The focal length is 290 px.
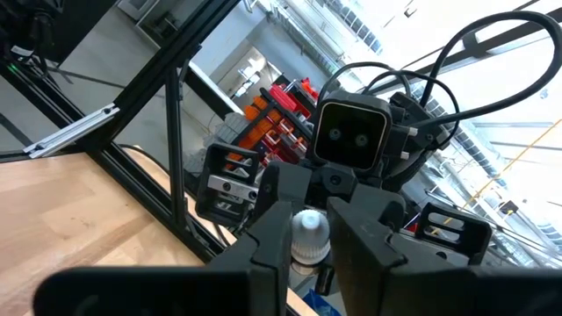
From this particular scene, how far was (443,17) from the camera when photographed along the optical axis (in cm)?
284.7

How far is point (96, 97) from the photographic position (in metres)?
2.693

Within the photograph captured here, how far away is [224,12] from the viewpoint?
497 mm

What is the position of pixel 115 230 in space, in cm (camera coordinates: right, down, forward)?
(-25.9, 10.9, 43.7)

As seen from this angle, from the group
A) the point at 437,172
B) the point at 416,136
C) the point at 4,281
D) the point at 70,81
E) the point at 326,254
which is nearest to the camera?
the point at 326,254

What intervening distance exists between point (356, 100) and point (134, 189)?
1.603 ft

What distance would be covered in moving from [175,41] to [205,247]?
38.6 cm

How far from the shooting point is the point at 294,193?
0.163 metres

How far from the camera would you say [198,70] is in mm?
4517

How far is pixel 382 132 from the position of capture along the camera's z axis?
7.39 inches

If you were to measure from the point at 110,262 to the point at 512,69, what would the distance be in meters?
3.528

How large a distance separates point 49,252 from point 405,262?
41.6cm

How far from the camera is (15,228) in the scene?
0.324 metres

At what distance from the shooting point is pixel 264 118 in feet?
8.015

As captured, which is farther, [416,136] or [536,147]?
[536,147]

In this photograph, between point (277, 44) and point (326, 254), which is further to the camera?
point (277, 44)

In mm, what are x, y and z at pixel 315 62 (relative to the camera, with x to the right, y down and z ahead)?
(533, -1549, 4509)

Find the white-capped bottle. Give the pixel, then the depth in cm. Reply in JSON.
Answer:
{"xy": [309, 237], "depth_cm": 10.1}
